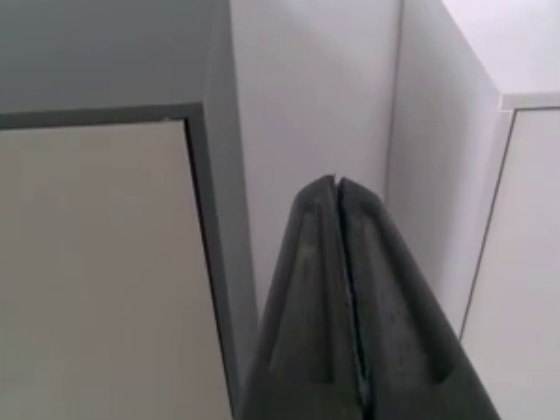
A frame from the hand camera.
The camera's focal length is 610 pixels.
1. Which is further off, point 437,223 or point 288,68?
point 288,68
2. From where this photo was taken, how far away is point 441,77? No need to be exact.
45 cm
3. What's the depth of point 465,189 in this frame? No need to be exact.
41 cm
